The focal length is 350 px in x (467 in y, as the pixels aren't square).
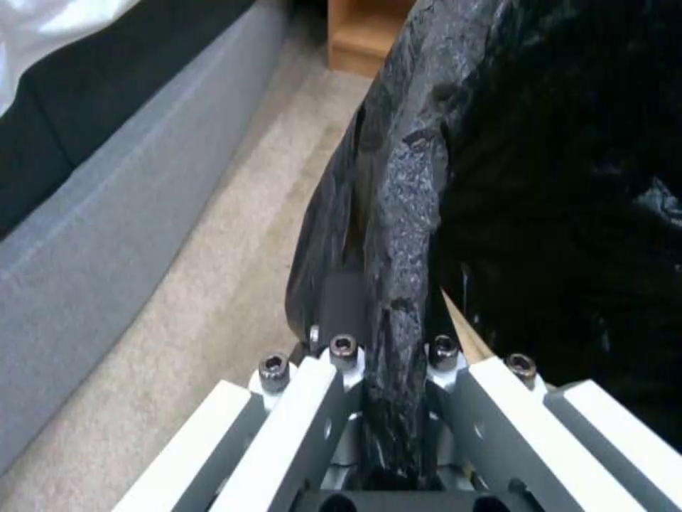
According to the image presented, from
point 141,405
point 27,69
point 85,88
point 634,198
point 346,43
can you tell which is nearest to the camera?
point 634,198

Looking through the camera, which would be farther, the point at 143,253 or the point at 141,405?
the point at 143,253

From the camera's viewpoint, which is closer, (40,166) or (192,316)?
(40,166)

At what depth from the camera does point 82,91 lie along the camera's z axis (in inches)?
16.91

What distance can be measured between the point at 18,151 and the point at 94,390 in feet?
0.844

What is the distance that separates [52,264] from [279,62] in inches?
29.74

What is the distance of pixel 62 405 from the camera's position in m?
0.474

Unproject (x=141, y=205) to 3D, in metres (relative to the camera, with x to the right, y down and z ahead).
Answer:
(-0.303, -0.060, 0.521)

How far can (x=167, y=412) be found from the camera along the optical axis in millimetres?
481

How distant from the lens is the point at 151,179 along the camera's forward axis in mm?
531

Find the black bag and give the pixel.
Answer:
[402, 284]

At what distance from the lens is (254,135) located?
2.706 ft

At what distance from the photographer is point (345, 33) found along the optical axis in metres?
0.974

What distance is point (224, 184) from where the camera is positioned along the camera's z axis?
0.732 meters

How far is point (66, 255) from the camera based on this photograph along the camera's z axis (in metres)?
0.426

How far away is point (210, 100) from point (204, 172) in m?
0.101

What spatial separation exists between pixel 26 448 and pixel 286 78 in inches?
31.61

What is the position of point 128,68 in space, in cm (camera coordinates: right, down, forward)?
(-30.1, -20.1, 48.6)
